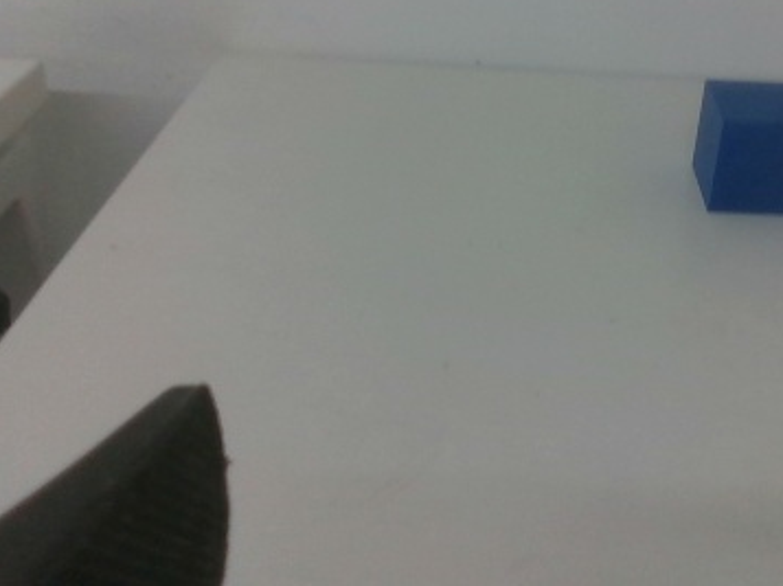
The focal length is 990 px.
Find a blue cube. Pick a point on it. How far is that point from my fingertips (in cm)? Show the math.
Where the fingertips would meet: pixel (546, 435), depth ≈ 11.9 cm
Blue cube: pixel (764, 126), depth ≈ 46.2 cm
Forward = object depth − fingertip depth = 46.2 − 11.9 = 34.3 cm
Right of the fingertips ≈ 11.2 cm
Down from the fingertips ≈ -6.1 cm
Distance = √(forward² + right² + down²) = √(34.3² + 11.2² + (-6.1)²) = 36.6 cm
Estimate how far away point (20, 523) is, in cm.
8.5
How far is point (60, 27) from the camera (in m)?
0.65
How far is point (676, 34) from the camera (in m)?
0.63
